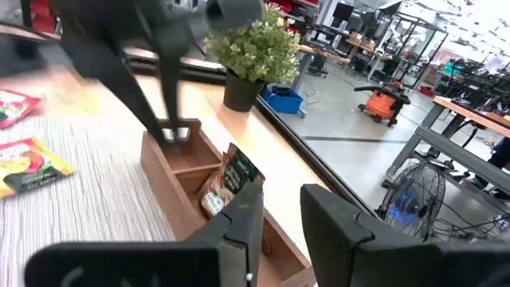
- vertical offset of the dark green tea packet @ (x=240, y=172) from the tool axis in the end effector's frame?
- 6.8 centimetres down
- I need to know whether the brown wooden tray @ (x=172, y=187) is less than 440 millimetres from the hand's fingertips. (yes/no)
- yes
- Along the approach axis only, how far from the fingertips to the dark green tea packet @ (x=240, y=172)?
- 14.6 centimetres
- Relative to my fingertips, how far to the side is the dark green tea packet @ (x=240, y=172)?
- 2.8 centimetres to the left
